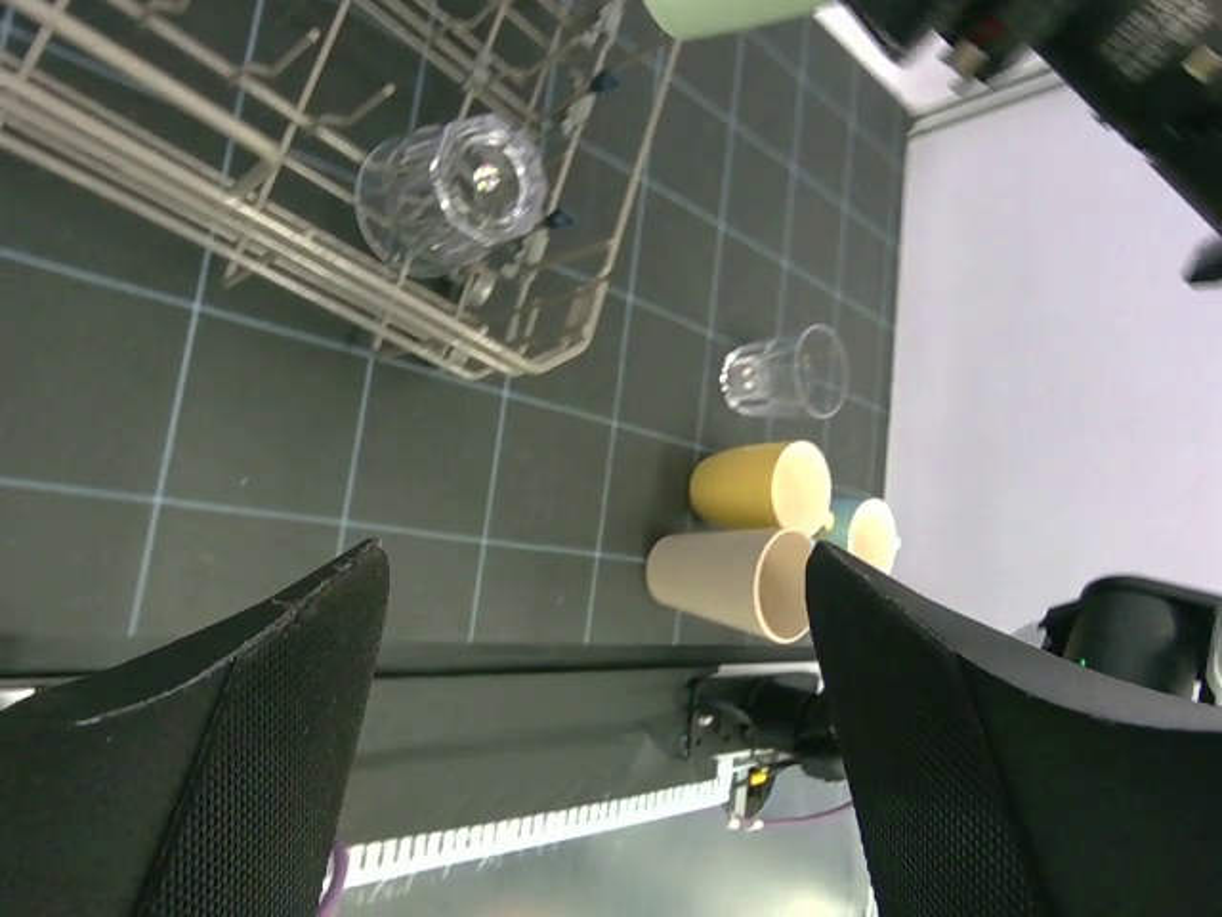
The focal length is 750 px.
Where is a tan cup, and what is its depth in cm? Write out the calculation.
Location: (739, 581)
Edges: (728, 532), (728, 625)
Span in the image = 625 − 532 = 93 px
Actual span ≈ 7.2 cm
Depth = focal length × actual span / span in the image = 750 × 7.2 / 93 = 58.1 cm
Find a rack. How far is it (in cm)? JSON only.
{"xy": [524, 42], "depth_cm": 56.5}
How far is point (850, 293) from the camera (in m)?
0.88
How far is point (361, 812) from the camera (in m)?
0.47
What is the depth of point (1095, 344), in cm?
83.9
